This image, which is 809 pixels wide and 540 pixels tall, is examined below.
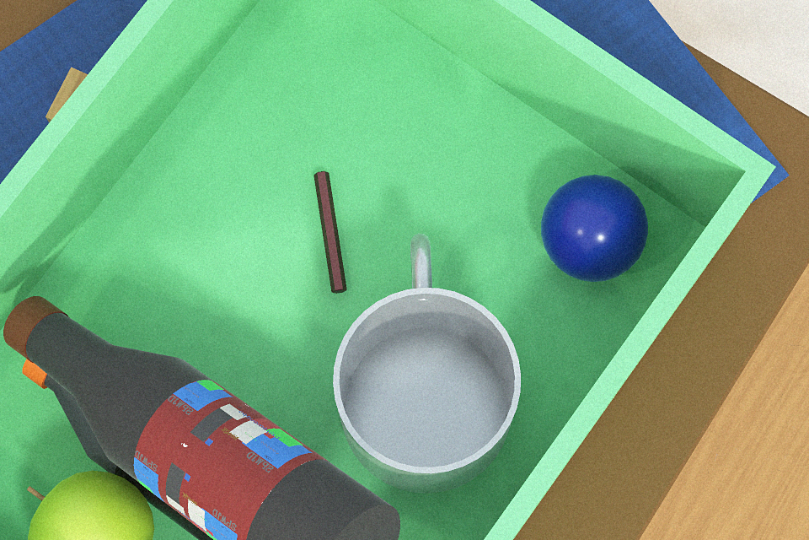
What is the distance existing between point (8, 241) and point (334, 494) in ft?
0.748

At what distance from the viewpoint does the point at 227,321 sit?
1.008 metres

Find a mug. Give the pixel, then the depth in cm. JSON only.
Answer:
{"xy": [426, 385], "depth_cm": 99.6}

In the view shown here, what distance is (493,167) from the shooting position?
3.368ft

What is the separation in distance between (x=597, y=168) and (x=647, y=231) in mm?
60

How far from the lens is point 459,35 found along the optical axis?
1006 mm

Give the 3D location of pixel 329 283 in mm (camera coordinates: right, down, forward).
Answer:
(-41, 8, 1013)

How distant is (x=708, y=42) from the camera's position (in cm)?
135.4

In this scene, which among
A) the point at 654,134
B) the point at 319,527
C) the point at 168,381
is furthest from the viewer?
the point at 654,134

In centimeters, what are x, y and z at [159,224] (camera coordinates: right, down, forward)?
(-13.4, -2.5, 102.0)

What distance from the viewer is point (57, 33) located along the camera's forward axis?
1.048 meters

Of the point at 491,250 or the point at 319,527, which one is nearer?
the point at 319,527

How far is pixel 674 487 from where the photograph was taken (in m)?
1.740

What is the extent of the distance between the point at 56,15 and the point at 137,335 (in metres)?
0.191

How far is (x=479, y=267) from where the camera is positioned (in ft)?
3.327

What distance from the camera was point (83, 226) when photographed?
3.348 ft

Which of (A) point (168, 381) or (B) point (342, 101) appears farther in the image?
(B) point (342, 101)

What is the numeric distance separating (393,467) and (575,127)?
0.750 ft

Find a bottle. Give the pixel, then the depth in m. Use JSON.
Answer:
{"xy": [197, 440], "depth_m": 0.854}
